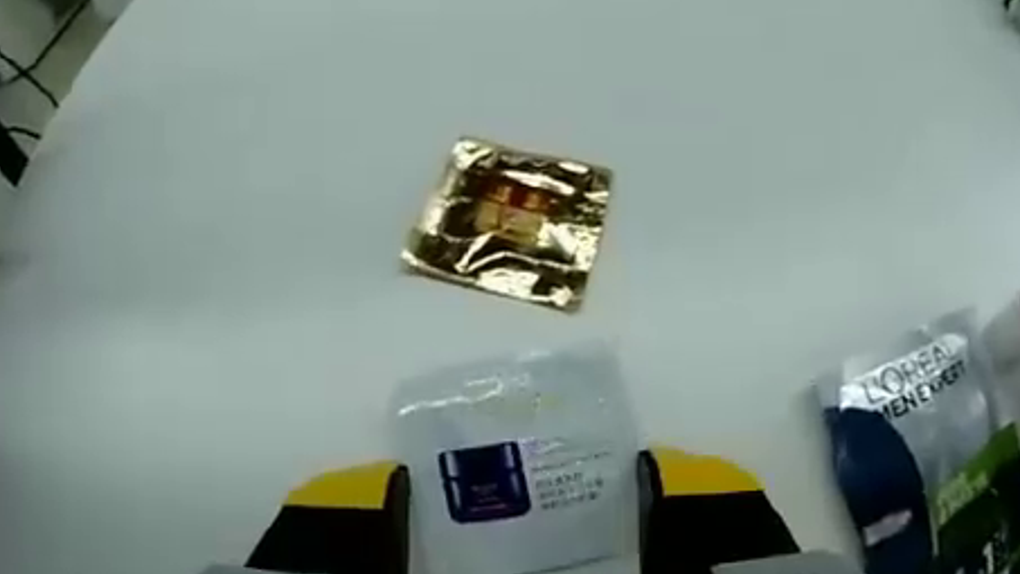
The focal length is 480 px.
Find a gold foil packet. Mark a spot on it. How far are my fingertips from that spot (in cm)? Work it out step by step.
Where the fingertips would meet: pixel (504, 421), depth ≈ 12.4 cm
Gold foil packet: pixel (510, 221), depth ≈ 17.5 cm
Ahead = object depth − fingertip depth = 17.5 − 12.4 = 5.1 cm
Right of the fingertips ≈ 0.1 cm
Down from the fingertips ≈ -5.6 cm
Total distance = √(ahead² + right² + down²) = √(5.1² + 0.1² + (-5.6)²) = 7.6 cm
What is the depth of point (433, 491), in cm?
12.5
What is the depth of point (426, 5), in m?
0.26
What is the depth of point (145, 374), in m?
0.14
